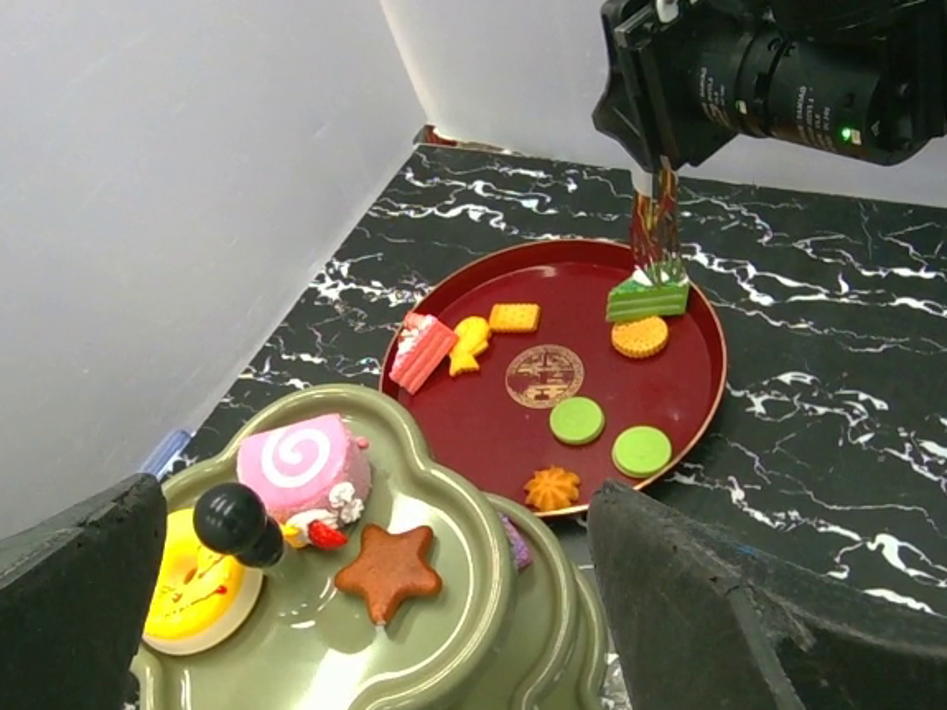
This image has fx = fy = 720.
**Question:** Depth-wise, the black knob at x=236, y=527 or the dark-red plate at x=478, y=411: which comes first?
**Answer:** the black knob

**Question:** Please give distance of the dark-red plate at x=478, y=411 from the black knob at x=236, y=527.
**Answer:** approximately 402mm

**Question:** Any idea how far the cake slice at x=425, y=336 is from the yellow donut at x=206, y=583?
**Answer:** approximately 398mm

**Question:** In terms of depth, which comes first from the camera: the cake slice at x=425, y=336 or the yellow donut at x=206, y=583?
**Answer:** the yellow donut

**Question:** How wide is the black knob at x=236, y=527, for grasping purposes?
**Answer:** approximately 26mm

